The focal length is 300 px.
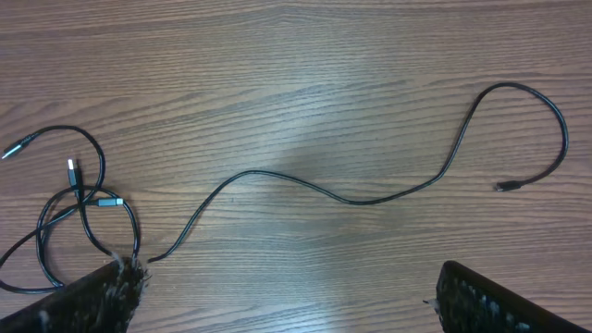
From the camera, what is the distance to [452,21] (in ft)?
1.212

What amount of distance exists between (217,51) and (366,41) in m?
0.187

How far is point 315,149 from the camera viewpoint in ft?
1.250

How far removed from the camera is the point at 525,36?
0.368 m

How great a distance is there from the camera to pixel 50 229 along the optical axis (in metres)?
0.394

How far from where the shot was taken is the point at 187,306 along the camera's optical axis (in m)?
0.395

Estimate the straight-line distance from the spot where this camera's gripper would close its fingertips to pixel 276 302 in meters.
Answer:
0.332

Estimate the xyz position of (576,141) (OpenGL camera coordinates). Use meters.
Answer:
(0.356, 0.029, -0.374)

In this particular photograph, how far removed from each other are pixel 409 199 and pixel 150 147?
13.33 inches

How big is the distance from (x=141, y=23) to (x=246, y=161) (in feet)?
0.721

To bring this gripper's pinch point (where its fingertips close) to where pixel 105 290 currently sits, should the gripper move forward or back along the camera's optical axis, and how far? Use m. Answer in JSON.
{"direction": "back", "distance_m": 0.020}

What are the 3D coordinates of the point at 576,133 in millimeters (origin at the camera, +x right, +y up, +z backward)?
(355, 40, -373)

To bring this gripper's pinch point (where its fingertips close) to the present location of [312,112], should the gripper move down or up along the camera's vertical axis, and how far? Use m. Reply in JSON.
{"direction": "up", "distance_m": 0.101}

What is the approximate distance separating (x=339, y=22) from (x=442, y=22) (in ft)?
0.418

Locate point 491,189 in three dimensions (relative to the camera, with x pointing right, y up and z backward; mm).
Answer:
(252, -31, -379)

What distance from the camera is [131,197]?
0.389 metres

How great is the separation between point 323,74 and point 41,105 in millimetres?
367

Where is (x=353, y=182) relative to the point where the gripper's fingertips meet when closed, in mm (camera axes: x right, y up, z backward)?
(77, 13, -287)

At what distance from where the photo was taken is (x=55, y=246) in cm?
39.4

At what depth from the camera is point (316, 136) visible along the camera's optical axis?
0.380 m

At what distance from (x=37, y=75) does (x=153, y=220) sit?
239mm

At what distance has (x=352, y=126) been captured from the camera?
379 mm
